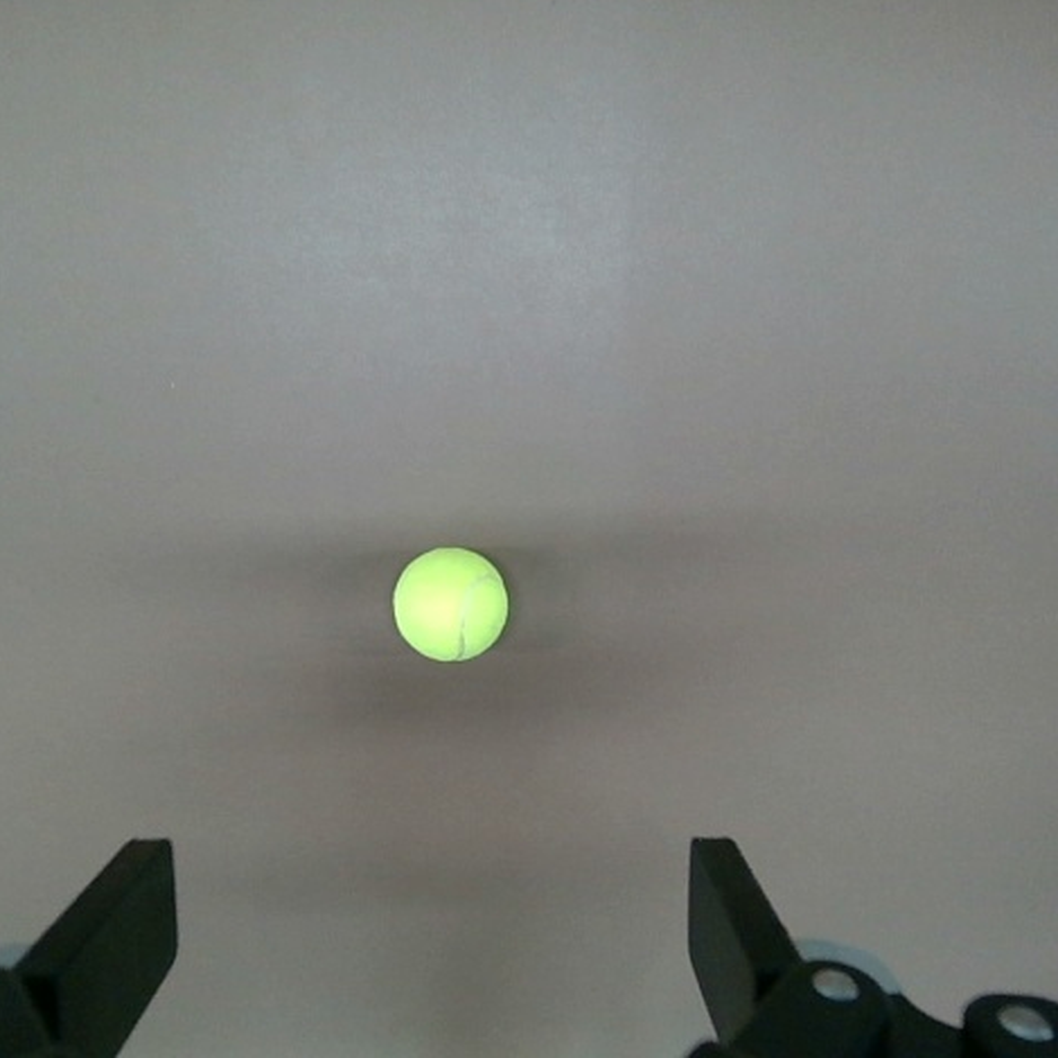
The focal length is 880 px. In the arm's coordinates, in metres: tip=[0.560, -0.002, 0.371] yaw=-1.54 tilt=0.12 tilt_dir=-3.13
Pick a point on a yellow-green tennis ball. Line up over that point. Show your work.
Yellow-green tennis ball: at (450, 596)
Going straight down, the gripper lands at: (472, 509)
Gap right in the picture ≈ -0.011 m
Gap up in the picture ≈ -0.038 m
Picture right, in the arm's axes = (cos(yaw), sin(yaw)) = (cos(-1.54), sin(-1.54)) = (0.031, -1.000)
Picture up, in the arm's axes = (-sin(yaw), cos(yaw)) = (1.000, 0.031)
Move = gap right × picture right + gap up × picture up = -0.011 × (0.031, -1.000) + (-0.038) × (1.000, 0.031) = (-0.038, 0.010) m
New position = tip + move = (0.560, -0.002) + (-0.038, 0.010) = (0.522, 0.008) m
Length of the move = √((-0.038)² + 0.010²) = 0.039 m
Lined up already (within 0.02 m)? 0.039 ≥ 0.02, so no
